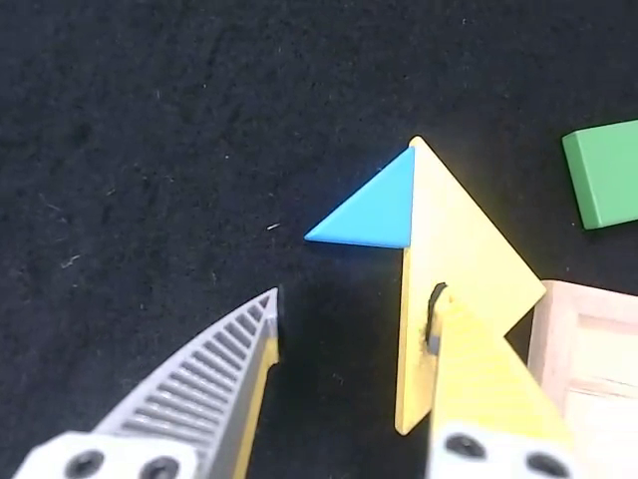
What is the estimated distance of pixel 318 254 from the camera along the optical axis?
0.487 ft

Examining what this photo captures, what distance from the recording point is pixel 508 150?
161 mm

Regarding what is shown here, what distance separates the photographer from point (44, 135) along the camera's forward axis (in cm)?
14.1

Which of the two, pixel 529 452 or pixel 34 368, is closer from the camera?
pixel 529 452

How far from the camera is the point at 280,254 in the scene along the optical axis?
0.15 meters

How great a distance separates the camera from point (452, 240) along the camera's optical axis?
0.15 m

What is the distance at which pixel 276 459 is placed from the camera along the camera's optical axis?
0.14 metres

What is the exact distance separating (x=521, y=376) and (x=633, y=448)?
102 mm

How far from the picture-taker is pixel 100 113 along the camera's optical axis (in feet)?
0.47

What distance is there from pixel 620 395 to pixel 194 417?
0.15m

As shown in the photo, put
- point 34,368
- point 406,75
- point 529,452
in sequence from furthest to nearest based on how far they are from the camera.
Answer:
point 406,75, point 34,368, point 529,452

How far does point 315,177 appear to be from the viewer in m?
0.15

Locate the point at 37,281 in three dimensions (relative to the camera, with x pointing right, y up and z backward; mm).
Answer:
(-81, -14, -137)

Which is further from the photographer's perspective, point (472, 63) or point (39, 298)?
point (472, 63)

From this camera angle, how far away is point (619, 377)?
155 mm

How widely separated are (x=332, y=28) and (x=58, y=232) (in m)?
0.11

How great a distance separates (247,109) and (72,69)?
56mm

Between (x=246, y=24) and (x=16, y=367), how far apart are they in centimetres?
12.9

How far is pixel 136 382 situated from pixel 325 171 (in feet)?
0.29

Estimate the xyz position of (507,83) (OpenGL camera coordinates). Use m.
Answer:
(0.072, 0.054, -0.163)

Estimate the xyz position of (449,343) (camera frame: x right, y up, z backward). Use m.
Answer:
(0.033, -0.026, -0.106)

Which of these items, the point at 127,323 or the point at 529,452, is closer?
the point at 529,452

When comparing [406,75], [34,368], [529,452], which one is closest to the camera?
[529,452]
